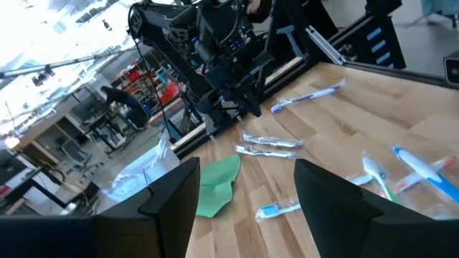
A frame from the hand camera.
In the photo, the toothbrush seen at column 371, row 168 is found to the right of the gripper.
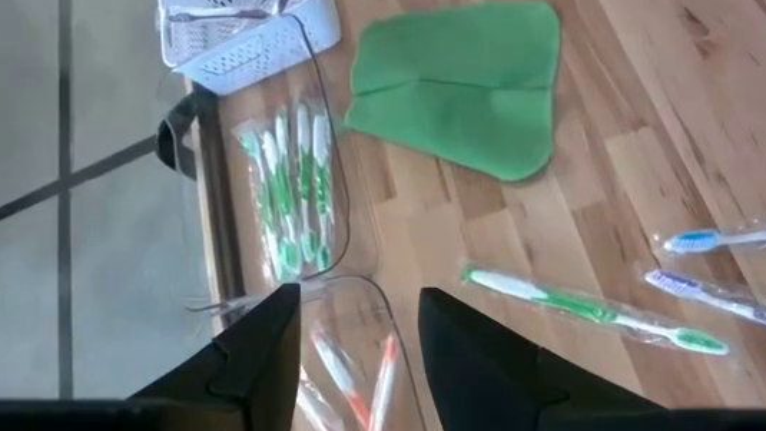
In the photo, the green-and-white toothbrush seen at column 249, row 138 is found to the left of the gripper.
